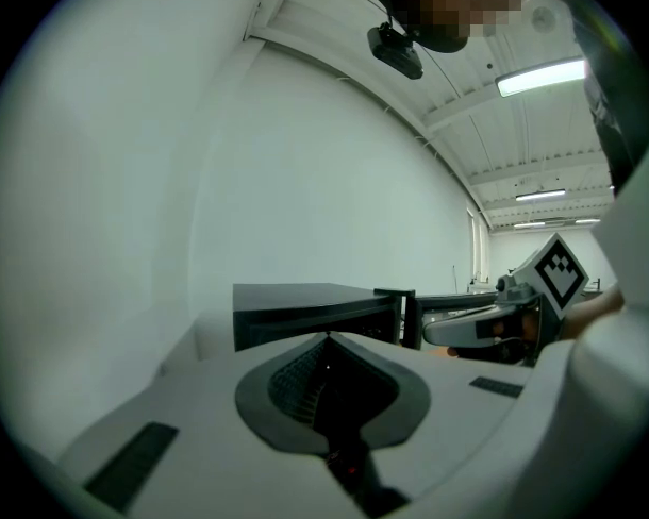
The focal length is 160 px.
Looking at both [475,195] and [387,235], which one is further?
[475,195]

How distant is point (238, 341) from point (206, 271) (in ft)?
1.728

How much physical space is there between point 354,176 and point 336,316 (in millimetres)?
1026

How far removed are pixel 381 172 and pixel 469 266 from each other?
2814 mm

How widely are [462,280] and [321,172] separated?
280.0 cm

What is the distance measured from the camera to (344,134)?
1.008 m

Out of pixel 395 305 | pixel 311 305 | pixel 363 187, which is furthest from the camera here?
pixel 363 187

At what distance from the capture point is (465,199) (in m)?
2.629

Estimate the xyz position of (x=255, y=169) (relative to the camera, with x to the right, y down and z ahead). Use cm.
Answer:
(-34.0, -44.1, 69.5)

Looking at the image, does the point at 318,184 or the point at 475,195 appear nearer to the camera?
the point at 318,184

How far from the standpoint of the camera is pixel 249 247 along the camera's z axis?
0.676 meters

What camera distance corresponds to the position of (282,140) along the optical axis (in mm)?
766

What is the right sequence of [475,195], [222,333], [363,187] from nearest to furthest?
[222,333], [363,187], [475,195]

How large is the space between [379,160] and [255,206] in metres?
1.103

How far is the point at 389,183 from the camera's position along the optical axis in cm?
123.4

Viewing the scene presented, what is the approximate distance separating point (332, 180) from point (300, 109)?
1.859 feet

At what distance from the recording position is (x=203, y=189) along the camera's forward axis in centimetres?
57.3

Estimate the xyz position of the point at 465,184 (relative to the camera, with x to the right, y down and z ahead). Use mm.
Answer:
(2847, -1514, 2416)

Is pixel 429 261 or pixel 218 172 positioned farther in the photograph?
pixel 429 261

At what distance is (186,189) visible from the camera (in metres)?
0.527

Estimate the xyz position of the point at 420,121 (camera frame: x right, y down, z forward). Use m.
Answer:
(1.172, -1.694, 1.406)

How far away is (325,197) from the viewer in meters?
0.896

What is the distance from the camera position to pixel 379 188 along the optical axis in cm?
115.6
